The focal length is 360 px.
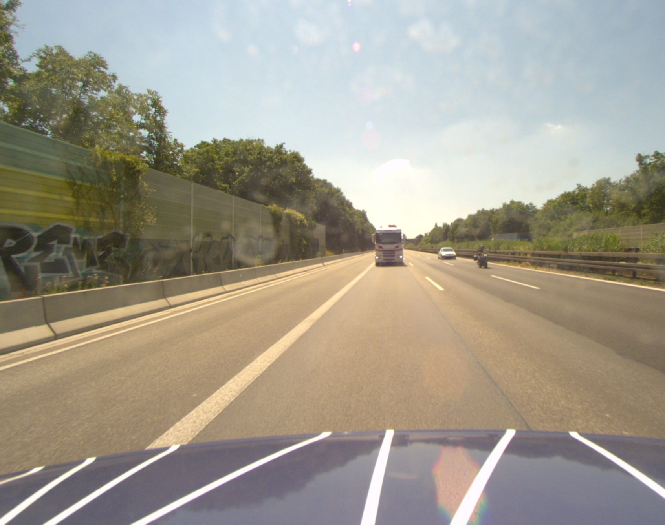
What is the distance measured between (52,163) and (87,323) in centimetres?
465

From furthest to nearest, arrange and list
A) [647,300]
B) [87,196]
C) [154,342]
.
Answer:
[87,196] > [647,300] > [154,342]

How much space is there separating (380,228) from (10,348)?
26699 mm

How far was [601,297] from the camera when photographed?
31.7 ft

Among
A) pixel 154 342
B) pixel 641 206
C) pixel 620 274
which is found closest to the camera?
pixel 154 342

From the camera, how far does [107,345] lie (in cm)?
775

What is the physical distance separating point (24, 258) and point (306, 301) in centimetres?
698

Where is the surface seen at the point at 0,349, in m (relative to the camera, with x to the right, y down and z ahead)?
(-5.36, 1.42, 6.97)

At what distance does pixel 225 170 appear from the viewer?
41033 millimetres

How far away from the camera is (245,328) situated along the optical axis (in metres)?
8.49

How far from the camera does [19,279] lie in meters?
9.75

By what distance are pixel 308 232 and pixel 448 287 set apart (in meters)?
23.1

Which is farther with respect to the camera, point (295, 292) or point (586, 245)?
point (586, 245)

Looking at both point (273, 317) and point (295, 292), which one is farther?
point (295, 292)

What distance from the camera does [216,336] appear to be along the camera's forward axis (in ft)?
26.0

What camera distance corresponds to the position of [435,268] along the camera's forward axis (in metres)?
25.0

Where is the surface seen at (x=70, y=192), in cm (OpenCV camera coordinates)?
(-688, -191, 1092)

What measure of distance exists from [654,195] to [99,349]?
2440 inches

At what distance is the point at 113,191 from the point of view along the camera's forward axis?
12161 mm

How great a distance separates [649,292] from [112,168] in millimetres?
17354

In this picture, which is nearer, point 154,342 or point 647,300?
point 154,342

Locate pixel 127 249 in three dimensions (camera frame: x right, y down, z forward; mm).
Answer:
(-6513, -462, 12995)

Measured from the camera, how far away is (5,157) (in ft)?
30.8
